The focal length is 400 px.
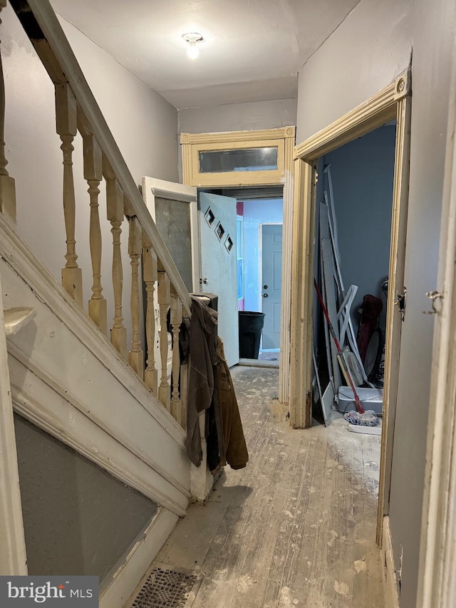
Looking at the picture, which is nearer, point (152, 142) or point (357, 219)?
point (152, 142)

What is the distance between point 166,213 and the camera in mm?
3363

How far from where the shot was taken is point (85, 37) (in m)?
2.39

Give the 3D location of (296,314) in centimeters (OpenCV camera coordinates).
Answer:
(52, 8, 303)

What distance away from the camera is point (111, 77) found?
8.77 ft

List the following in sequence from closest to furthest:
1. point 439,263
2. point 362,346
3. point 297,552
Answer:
point 439,263
point 297,552
point 362,346

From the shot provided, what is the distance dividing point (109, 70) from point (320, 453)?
296 cm

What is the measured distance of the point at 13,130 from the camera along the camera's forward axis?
6.20 ft

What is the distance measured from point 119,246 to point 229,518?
156 cm

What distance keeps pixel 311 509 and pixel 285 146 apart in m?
2.80

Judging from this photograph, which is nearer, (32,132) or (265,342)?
(32,132)

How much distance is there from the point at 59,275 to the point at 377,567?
212 centimetres

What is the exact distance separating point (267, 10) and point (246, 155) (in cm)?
152

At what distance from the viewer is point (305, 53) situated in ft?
8.66

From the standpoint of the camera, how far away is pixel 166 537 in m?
1.95

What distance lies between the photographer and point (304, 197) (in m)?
2.88

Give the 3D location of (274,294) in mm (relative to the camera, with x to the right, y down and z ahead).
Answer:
(774, -165, 6598)

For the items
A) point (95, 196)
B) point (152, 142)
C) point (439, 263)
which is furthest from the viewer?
point (152, 142)

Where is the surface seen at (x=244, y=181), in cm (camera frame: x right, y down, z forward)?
(15, -111, 362)

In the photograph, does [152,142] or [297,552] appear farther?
[152,142]

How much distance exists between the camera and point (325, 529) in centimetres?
203

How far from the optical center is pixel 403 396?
1.48m

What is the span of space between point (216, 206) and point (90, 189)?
290 centimetres
